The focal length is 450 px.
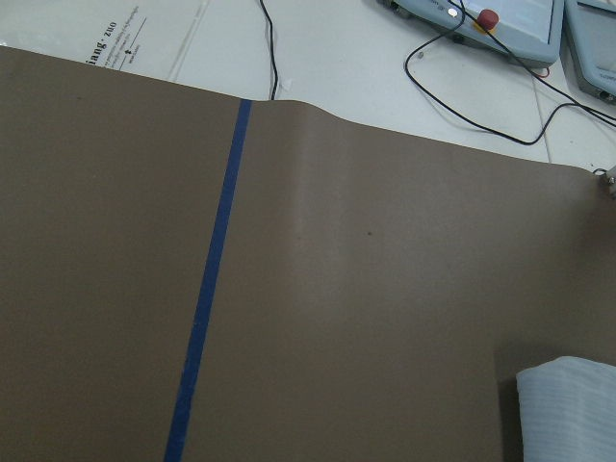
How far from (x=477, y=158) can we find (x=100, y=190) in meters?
0.338

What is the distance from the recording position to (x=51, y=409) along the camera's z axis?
267 millimetres

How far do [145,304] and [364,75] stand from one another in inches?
17.35

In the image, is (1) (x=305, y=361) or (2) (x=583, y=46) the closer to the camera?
(1) (x=305, y=361)

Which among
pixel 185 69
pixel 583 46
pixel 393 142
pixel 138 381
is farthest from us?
pixel 583 46

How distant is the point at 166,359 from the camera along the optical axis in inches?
11.56

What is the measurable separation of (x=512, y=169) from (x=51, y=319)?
1.351 feet

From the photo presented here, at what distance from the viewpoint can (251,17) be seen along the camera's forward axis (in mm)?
612

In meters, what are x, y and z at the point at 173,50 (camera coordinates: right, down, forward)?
(-0.167, -0.228, 0.556)

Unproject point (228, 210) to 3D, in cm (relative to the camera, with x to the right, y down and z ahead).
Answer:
(-6.3, -1.8, 35.3)

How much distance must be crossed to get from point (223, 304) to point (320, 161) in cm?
15.4

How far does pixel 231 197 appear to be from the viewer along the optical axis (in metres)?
0.359

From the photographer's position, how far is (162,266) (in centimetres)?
32.2

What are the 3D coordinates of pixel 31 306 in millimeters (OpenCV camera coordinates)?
(-181, 48, 291)

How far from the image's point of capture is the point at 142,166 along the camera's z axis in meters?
0.355

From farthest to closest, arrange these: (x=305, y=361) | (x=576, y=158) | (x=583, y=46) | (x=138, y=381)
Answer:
(x=583, y=46) > (x=576, y=158) > (x=305, y=361) > (x=138, y=381)

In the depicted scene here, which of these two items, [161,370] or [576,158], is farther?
[576,158]

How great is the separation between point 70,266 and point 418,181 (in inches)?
11.41

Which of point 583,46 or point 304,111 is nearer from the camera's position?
point 304,111

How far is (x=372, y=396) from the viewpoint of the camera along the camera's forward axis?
1.020 ft

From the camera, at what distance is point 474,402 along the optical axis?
32.4 cm

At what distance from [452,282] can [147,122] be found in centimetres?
28.5

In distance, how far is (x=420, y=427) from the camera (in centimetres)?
30.8
